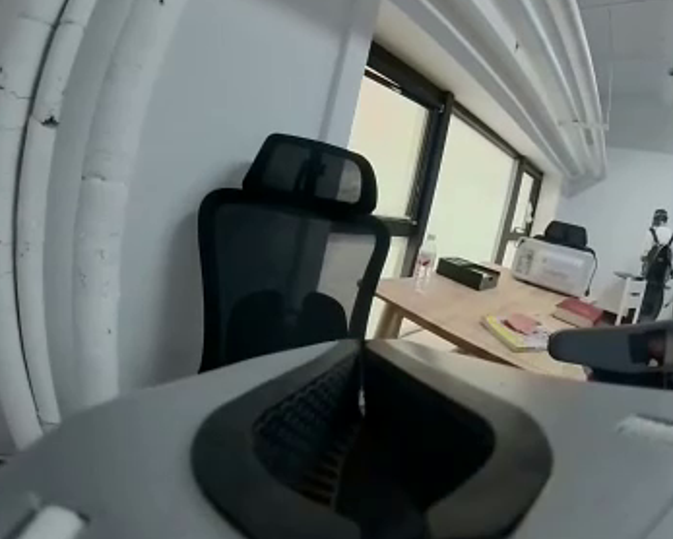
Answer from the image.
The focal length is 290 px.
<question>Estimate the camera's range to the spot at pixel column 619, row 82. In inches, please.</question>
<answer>approximately 92.7 inches</answer>
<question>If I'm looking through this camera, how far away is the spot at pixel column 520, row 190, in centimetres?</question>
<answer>approximately 298.5 centimetres</answer>
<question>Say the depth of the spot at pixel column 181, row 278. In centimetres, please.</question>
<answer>approximately 76.7 centimetres</answer>
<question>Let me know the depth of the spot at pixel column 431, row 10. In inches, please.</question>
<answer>approximately 35.5 inches</answer>
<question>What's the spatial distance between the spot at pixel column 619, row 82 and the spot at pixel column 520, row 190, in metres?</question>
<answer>approximately 2.271 metres</answer>
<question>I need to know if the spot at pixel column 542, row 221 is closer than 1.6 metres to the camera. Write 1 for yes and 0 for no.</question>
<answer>0</answer>
